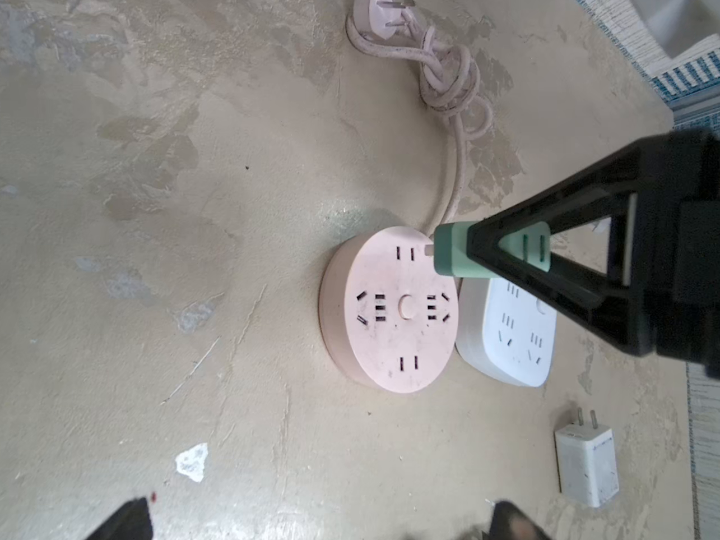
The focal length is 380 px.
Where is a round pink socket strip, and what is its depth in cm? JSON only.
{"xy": [388, 304], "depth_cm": 23.6}
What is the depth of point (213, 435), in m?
0.202
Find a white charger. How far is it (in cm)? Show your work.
Position in the image: (586, 461)
Endpoints: (557, 461), (614, 454)
Size in pixels = √((614 - 557)² + (461 - 454)²) = 57 px
True size ≈ 5.4 cm
Distance = focal length × true size / size in pixels = 380 × 5.4 / 57 = 36.0 cm
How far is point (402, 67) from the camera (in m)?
0.307
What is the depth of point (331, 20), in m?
0.273
